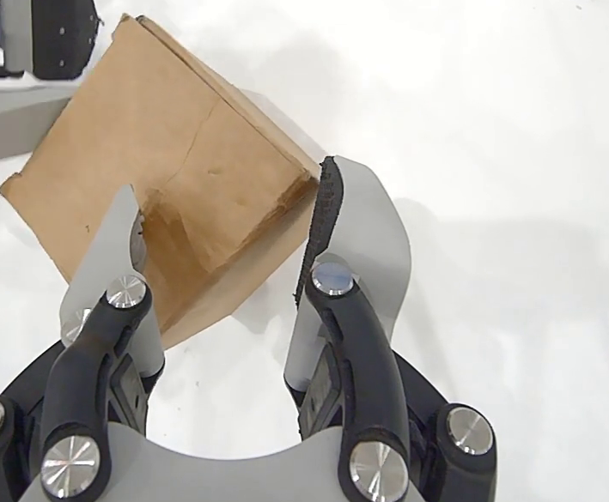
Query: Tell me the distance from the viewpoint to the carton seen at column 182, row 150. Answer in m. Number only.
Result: 0.113
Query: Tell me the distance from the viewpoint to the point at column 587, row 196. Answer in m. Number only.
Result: 0.161
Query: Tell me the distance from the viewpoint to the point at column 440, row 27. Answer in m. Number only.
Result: 0.169
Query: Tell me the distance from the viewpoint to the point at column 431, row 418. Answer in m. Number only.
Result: 0.081
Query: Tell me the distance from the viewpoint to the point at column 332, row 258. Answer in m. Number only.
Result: 0.085
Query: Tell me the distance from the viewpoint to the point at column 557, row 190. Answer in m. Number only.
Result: 0.164
